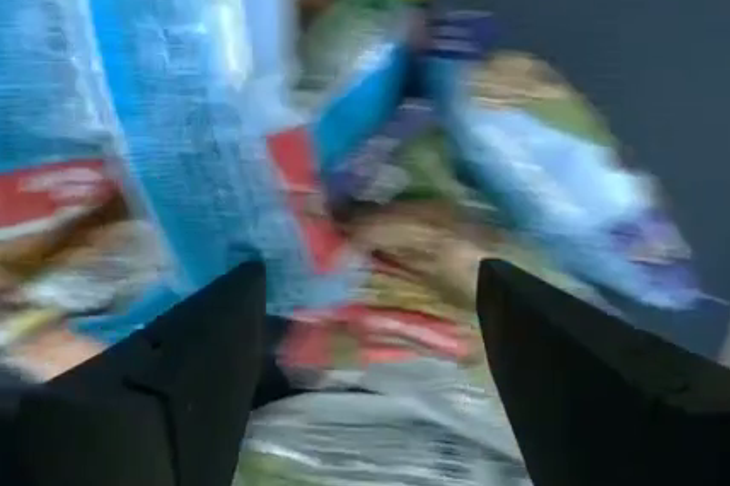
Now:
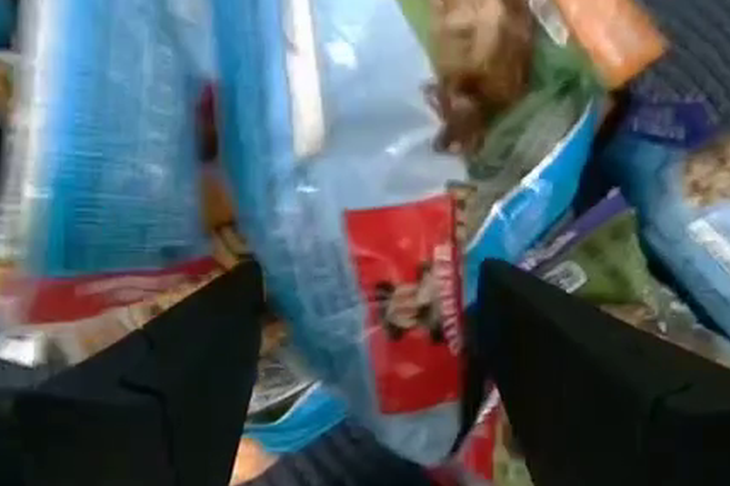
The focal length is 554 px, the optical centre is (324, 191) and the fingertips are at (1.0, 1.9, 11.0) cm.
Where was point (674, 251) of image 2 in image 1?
[471, 153]
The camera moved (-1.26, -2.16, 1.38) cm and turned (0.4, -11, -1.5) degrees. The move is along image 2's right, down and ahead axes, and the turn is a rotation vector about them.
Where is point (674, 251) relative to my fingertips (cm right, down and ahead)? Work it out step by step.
Same point in image 1: (471, 153)
Lens distortion: small
Corrected for the turn = (471, 153) rotated by (-0.4, 11, 1.5) degrees = (593, 160)
Disparity in y = 160 − 251 = -91 px
Pixels from centre = 160 − 191 = -31 px
Depth = (focal length × move down − pixels from centre × move ahead) ÷ disparity = (554 × (-2.16) − (-31) × 1.38) ÷ (-91) = (-1196.64 − (-42.78)) ÷ (-91) = -1153.86 ÷ (-91) = 12.7 cm
Right of the camera = (x − centre x) × depth ÷ focal length = (674 − 324) × 12.7 ÷ 554 = 8.0 cm
Down from the camera = (y − centre y) × depth ÷ focal length = (251 − 191) × 12.7 ÷ 554 = 1.4 cm
Offset = (right, down, depth) − fingertips = (8.0, 1.4, 12.7) − (1.0, 1.9, 11.0) = (7.0, -0.5, 1.7) cm
Between the fingers? no
